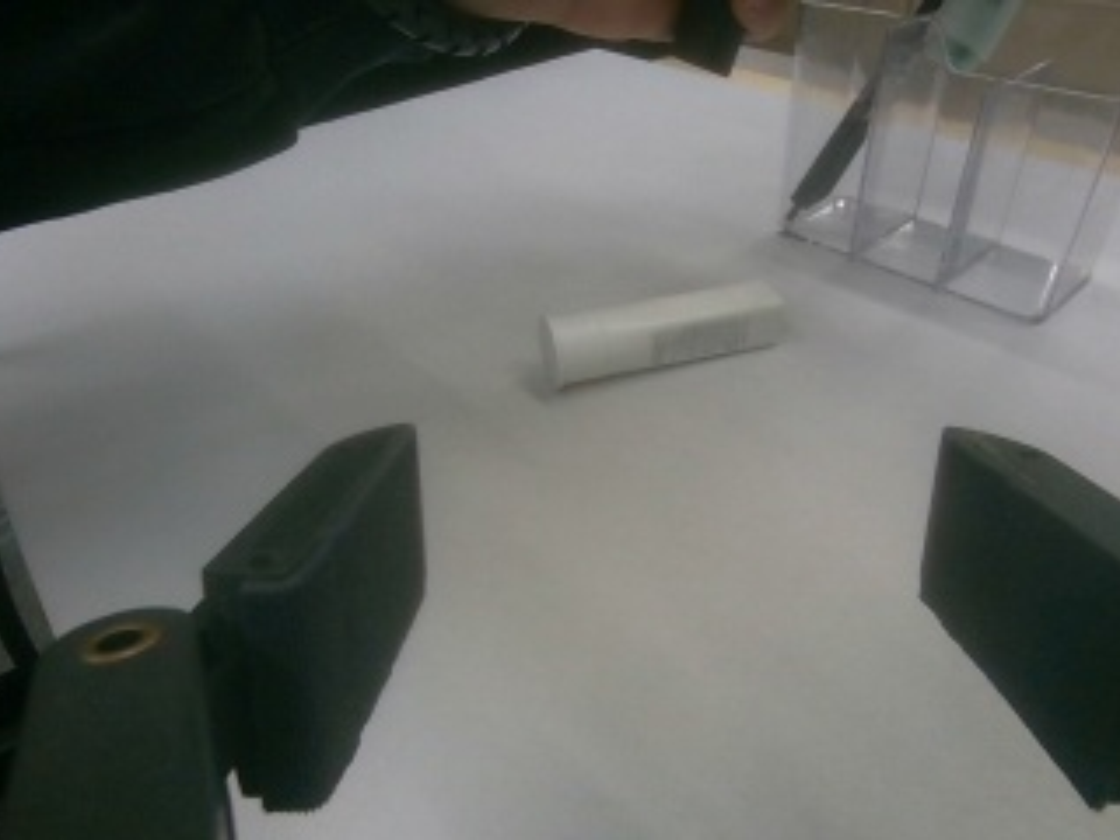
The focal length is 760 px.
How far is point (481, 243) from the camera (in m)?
0.370
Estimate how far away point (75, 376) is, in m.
0.293
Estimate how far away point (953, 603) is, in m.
0.093
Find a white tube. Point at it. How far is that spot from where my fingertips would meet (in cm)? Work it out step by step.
Where the fingertips would meet: at (664, 464), depth: about 11.2 cm
White tube: at (684, 327), depth: about 27.2 cm
Ahead = object depth - fingertip depth = 27.2 - 11.2 = 16.0 cm
Right of the fingertips: about 2.0 cm
Down from the fingertips: about -4.0 cm
Total distance = sqrt(ahead^2 + right^2 + down^2) = sqrt(16.0^2 + 2.0^2 + (-4.0)^2) = 16.6 cm
